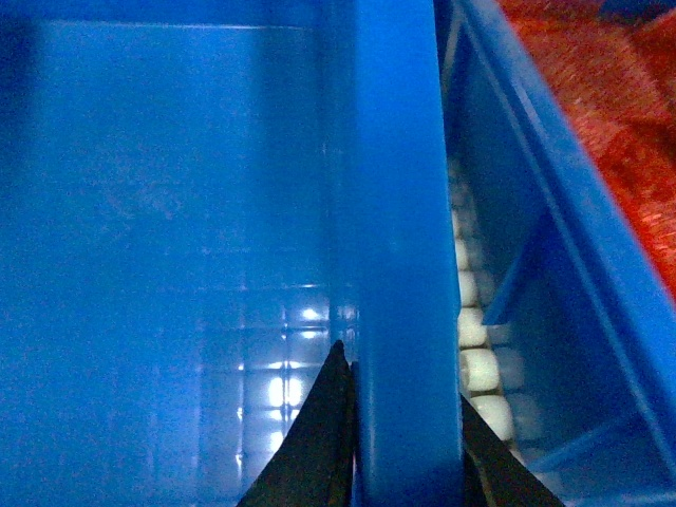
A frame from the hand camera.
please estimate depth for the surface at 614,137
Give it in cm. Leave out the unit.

33.6

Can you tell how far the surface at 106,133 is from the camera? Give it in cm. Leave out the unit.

25.8

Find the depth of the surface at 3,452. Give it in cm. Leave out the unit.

19.8

